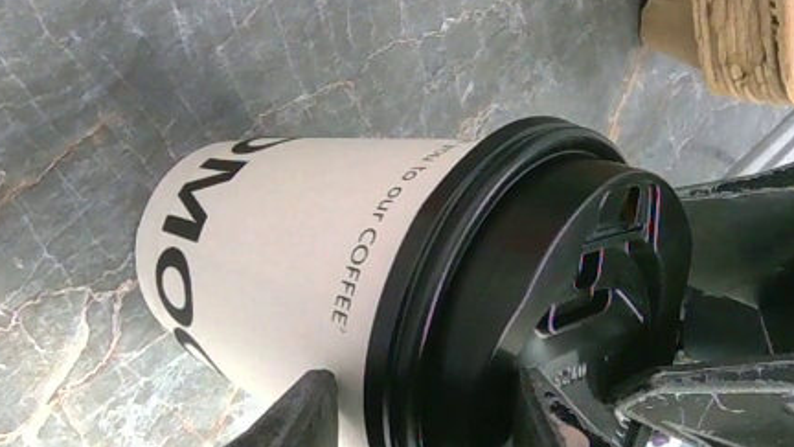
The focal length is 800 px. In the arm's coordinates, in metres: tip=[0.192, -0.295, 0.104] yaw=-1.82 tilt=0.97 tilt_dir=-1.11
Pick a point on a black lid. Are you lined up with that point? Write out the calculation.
Black lid: at (557, 287)
Spot straight below the gripper: (419, 388)
Error right in the image: about 0.017 m
Error up in the image: about 0.020 m
Image right, in the arm's axes = (cos(yaw), sin(yaw)) = (cos(-1.82), sin(-1.82)) = (-0.247, -0.969)
Image up, in the arm's axes = (-sin(yaw), cos(yaw)) = (0.969, -0.247)
Move = error right * image right + error up * image up = 0.017 * (-0.247, -0.969) + 0.020 * (0.969, -0.247) = (0.015, -0.021) m
Goal = tip + move = (0.192, -0.295) + (0.015, -0.021) = (0.207, -0.316) m
Length of the move = sqrt(0.015^2 + (-0.021)^2) = 0.026 m
Lined up (within 0.02 m)? 0.026 >= 0.02, so no
